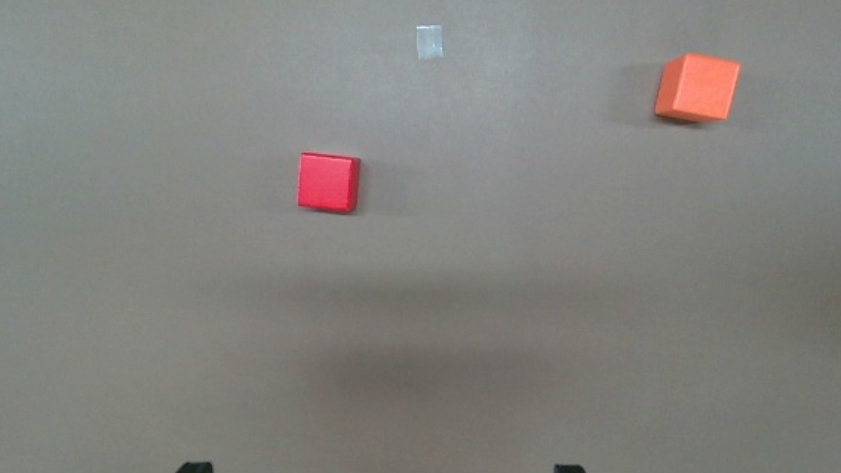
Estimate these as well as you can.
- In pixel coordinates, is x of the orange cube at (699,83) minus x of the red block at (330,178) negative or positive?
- positive
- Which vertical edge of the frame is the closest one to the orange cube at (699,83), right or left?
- right
